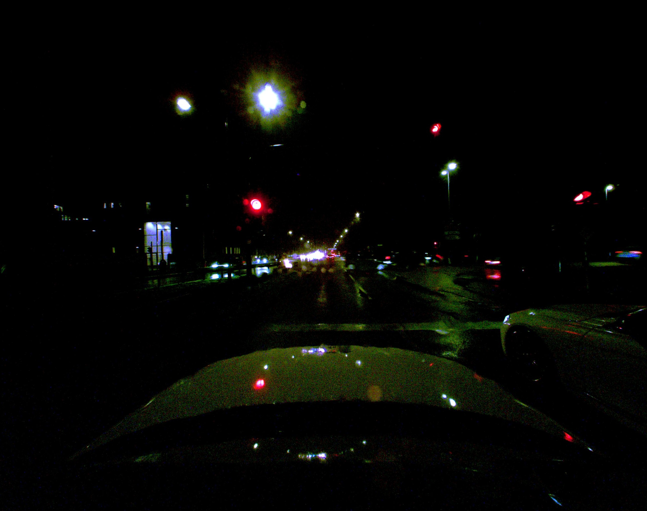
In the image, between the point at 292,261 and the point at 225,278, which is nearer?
the point at 225,278

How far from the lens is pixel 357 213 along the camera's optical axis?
175ft

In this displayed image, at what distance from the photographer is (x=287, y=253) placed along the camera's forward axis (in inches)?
1278

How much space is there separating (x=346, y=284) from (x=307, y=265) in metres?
30.1

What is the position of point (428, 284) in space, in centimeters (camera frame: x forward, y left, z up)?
(1162, -482, -143)

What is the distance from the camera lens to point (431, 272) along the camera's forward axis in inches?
701

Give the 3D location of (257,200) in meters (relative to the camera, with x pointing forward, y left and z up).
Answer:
(8.87, 2.57, 1.93)

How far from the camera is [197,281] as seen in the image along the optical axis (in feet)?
41.3

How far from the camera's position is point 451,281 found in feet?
41.4

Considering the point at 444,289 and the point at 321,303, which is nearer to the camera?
the point at 321,303

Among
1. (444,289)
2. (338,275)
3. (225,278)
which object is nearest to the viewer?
(444,289)

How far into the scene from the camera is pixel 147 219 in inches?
1682

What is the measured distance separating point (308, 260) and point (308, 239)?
3655mm

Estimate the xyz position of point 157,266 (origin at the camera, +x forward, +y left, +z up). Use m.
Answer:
(28.27, 19.91, -1.47)

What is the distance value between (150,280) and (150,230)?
2116cm

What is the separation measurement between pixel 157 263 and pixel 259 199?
86.4 ft

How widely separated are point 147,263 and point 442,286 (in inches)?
1429

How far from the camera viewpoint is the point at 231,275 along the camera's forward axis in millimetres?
13443

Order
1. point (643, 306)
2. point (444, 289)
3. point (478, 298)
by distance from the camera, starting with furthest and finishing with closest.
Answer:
1. point (444, 289)
2. point (478, 298)
3. point (643, 306)

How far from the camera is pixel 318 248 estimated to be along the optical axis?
139 ft

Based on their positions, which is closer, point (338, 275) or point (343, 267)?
point (338, 275)

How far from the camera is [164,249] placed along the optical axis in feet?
94.0

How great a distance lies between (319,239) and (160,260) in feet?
76.2
